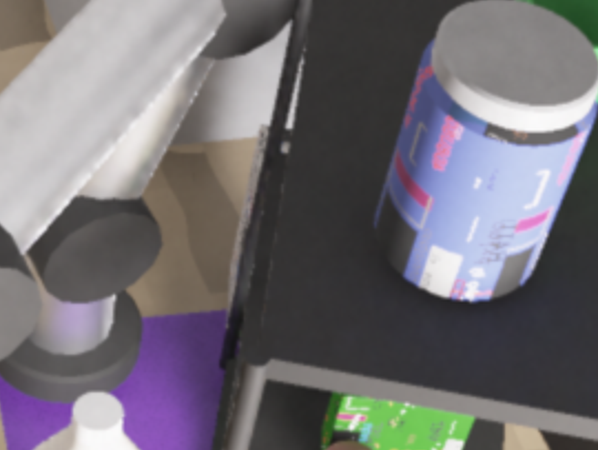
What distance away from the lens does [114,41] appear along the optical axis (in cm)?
105.3

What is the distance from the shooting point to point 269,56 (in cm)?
156.3

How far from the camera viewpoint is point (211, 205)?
5.127 feet

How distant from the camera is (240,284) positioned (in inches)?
52.81

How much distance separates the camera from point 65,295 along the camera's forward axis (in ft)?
4.168

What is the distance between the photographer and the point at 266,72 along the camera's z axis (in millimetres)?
1577

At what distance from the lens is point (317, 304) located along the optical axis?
798 millimetres

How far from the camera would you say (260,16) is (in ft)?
3.759

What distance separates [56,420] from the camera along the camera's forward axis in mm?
1355
